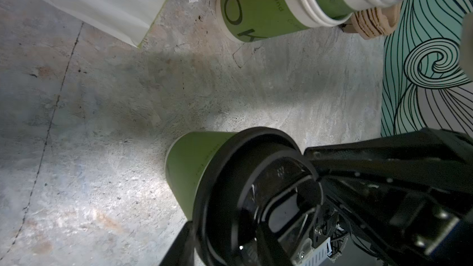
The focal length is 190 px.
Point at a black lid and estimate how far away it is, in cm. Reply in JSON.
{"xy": [258, 171], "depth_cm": 9.8}
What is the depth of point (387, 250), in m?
0.118
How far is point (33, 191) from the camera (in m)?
0.144
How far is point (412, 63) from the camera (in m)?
0.505
